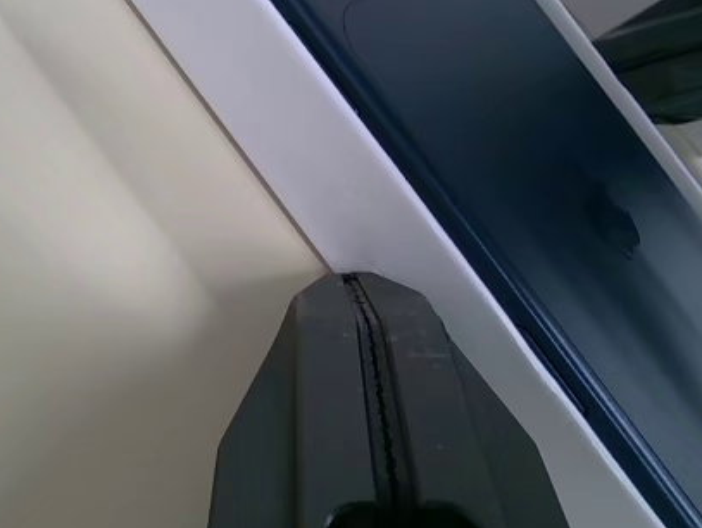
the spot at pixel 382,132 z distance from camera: 4 inches
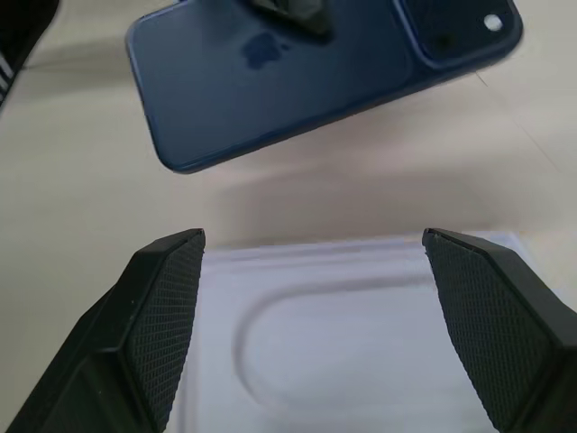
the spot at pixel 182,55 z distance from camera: 6 inches
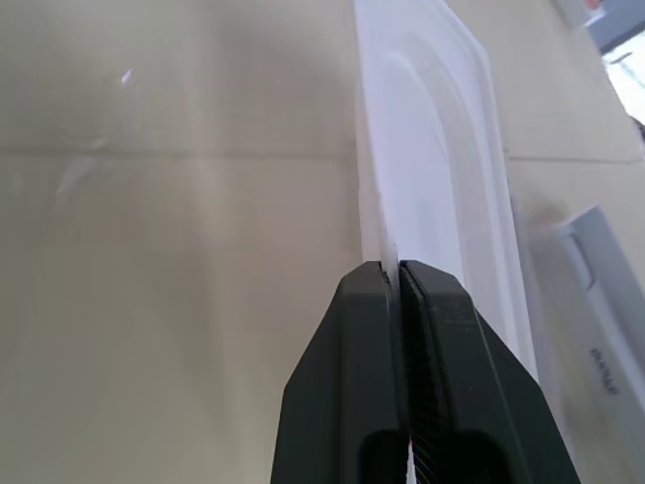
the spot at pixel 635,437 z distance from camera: 11 inches
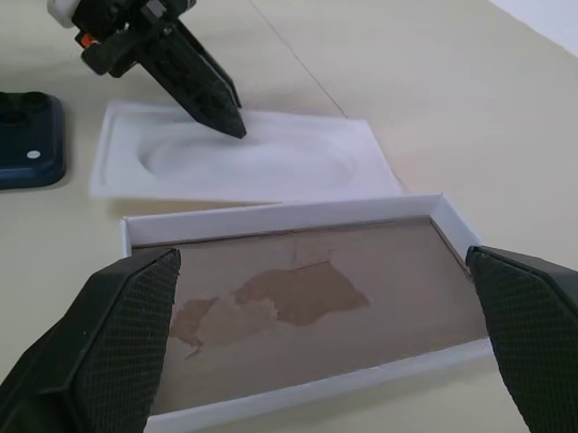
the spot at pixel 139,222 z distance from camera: 8 inches
